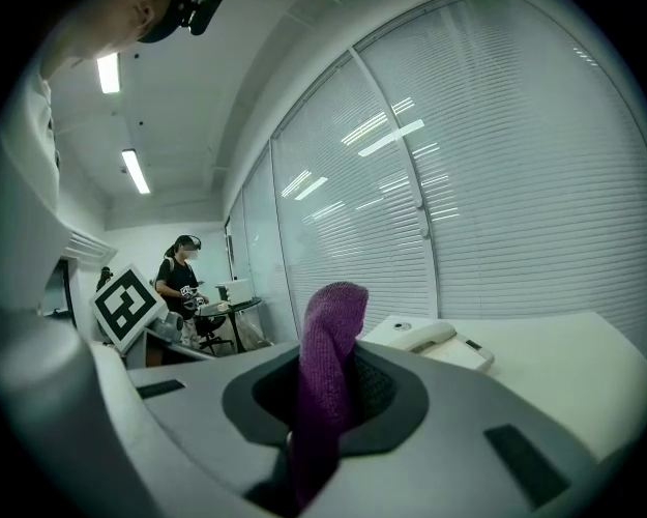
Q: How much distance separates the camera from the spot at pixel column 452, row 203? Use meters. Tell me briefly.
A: Close to 0.44 m.
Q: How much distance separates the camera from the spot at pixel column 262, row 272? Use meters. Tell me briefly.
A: Close to 1.81 m.
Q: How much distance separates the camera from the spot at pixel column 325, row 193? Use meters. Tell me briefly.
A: Close to 0.90 m.
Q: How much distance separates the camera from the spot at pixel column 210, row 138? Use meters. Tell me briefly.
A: Close to 2.05 m.
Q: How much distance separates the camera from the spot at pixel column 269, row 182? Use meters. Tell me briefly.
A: Close to 1.45 m.
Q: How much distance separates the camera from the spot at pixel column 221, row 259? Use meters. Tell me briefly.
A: Close to 3.65 m.
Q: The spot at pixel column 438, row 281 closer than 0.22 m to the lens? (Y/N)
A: N.
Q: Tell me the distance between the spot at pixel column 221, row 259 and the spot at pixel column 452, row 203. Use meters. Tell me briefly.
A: Around 4.46 m, point to point.
